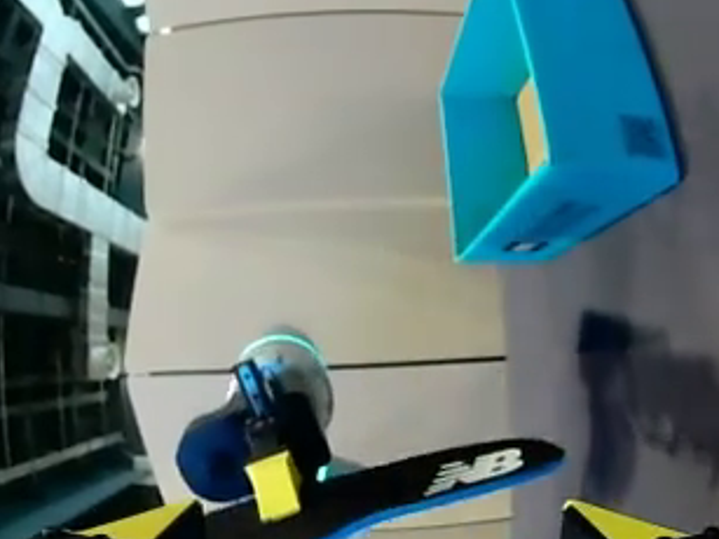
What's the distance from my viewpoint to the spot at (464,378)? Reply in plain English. Measured from the camera, the spot at (464,378) is 1.67 metres away.
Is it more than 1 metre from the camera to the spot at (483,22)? Nope
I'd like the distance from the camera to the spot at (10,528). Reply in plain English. The spot at (10,528) lies at roughly 3.38 metres from the camera.
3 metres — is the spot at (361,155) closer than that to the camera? Yep
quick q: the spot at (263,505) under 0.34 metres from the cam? Yep
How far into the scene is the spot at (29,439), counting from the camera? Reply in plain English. The distance from the camera to the spot at (29,439) is 4.30 metres.
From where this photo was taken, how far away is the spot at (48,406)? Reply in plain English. The z-distance from the camera to the spot at (48,406) is 4.67 metres.
